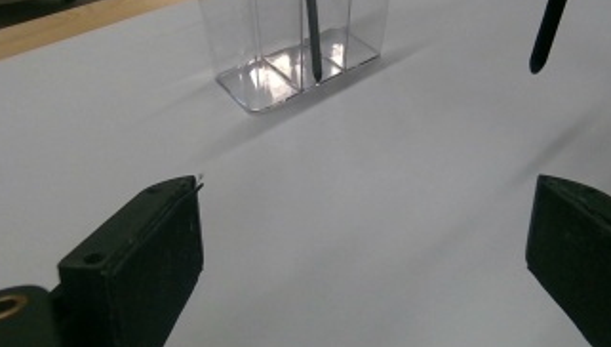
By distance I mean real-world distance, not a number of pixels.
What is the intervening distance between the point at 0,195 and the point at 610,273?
0.291 m

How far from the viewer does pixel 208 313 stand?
19.7 cm

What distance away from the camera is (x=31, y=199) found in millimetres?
243

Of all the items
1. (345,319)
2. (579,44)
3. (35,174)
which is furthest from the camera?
(579,44)

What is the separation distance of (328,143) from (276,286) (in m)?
0.105

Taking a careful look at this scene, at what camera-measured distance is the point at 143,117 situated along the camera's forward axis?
290 mm

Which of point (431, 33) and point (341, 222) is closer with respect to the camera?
point (341, 222)

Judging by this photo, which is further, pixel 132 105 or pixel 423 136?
pixel 132 105

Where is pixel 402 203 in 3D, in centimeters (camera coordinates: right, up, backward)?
(5.7, -1.7, -23.9)

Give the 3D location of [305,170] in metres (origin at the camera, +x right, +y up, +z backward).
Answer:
(0.000, 0.002, -0.257)

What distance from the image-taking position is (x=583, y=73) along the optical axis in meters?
0.324

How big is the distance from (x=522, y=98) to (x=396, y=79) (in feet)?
0.312

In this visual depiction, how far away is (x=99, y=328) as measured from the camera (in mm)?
65

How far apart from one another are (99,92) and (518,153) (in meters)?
0.299

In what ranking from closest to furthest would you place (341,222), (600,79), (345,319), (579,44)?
(345,319) → (341,222) → (600,79) → (579,44)

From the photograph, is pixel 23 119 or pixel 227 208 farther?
pixel 23 119

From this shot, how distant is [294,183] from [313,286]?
0.222 feet

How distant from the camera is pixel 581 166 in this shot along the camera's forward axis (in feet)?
0.844

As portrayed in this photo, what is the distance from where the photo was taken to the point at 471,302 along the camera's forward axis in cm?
19.9

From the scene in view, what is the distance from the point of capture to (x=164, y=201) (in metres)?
0.083

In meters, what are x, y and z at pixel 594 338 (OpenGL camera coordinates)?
(0.055, -0.031, -0.076)

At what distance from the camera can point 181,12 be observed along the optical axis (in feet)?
1.272

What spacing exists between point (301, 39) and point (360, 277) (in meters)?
0.157
